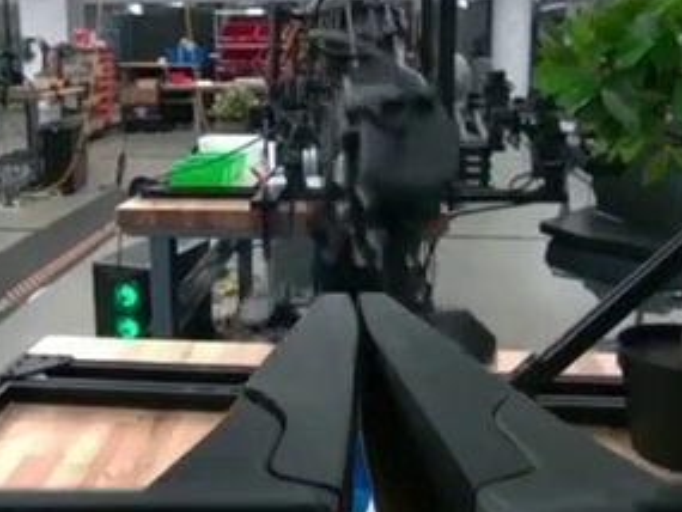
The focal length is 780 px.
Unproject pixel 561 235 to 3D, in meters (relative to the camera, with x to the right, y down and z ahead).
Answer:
(0.735, -0.072, 2.659)

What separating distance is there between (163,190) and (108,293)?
0.756 m

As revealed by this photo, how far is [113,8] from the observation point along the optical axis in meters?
5.357

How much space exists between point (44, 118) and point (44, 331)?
2.705m

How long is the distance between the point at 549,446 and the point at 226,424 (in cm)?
2.7

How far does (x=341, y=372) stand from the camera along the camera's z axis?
0.264ft

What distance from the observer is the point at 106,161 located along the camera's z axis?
5560 mm

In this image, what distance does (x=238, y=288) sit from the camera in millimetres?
2751

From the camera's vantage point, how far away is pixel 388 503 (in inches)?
3.53

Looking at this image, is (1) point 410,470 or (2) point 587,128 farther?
(2) point 587,128

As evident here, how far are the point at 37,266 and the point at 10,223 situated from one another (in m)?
0.989

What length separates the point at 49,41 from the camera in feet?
17.766

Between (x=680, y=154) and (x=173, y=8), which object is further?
(x=173, y=8)

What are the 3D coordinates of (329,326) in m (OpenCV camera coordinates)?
(-0.002, 0.008, 0.094)

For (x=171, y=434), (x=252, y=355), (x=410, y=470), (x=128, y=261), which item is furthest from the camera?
(x=128, y=261)

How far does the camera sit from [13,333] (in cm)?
314.8

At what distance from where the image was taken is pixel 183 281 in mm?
2253

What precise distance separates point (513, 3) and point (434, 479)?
5.302m

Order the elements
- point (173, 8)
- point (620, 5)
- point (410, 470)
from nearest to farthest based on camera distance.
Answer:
1. point (410, 470)
2. point (620, 5)
3. point (173, 8)

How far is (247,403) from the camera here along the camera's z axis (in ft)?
0.239

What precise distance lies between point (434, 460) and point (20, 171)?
5992mm

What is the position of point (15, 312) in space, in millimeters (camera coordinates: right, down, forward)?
(-1449, 250, 3381)

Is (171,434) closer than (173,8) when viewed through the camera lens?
Yes
